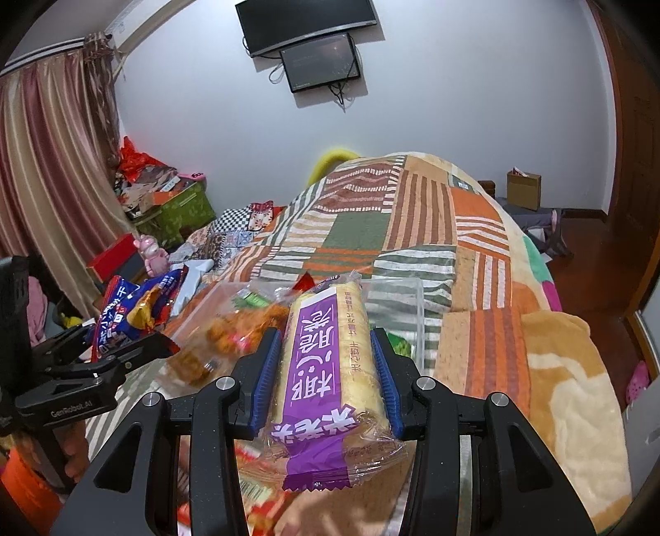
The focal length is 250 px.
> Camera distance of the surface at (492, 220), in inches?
15 inches, roughly.
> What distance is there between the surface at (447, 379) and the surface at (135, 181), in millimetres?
About 2215 millimetres, straight-line.
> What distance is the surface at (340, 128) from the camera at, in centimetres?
130 centimetres from the camera.
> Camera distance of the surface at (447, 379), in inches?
Roughly 8 inches.
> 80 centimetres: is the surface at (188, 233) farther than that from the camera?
yes
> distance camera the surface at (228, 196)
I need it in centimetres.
173 centimetres, roughly.
